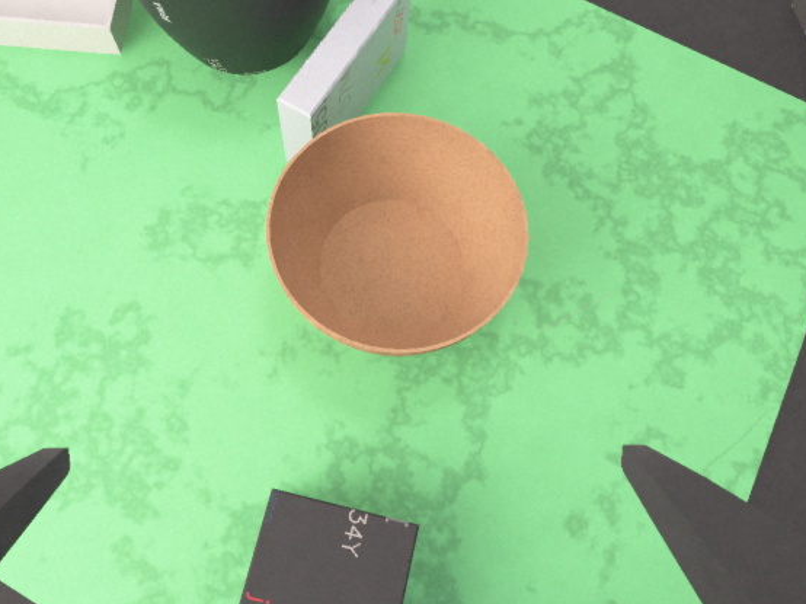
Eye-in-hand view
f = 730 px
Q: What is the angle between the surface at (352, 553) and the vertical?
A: 90°.
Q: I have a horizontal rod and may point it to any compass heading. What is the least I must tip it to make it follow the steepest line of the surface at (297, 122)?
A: 90°.
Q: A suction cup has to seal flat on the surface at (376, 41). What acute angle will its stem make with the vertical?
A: 89°.
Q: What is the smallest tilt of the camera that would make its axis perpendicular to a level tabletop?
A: 19°.
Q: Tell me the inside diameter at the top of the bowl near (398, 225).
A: 86 mm.
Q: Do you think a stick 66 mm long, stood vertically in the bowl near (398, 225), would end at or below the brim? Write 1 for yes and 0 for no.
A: 0
